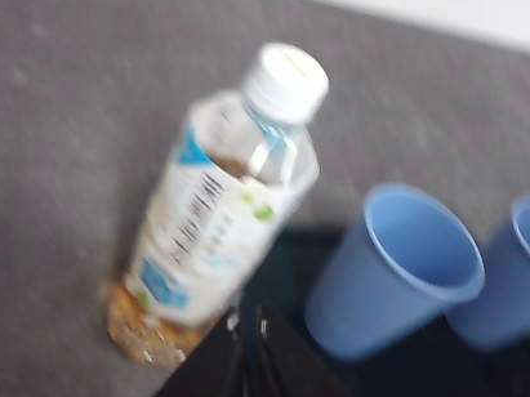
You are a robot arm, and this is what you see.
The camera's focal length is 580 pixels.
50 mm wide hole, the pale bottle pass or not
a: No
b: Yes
a

